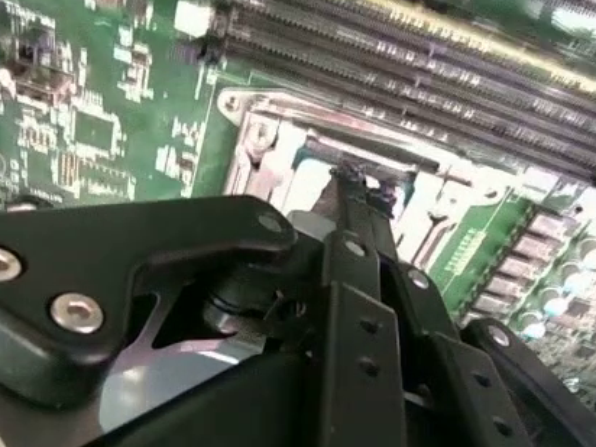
the point at x=478, y=371 distance from lens	93 mm.
estimated depth of the point at x=3, y=177	227 mm.
depth of the point at x=347, y=112	188 mm.
the point at x=216, y=141 → the point at x=347, y=112 length	48 mm.
depth of the point at x=284, y=142	193 mm.
the point at x=216, y=141 minus the point at x=483, y=358 depth	106 mm.
camera range to the point at x=269, y=70	182 mm.
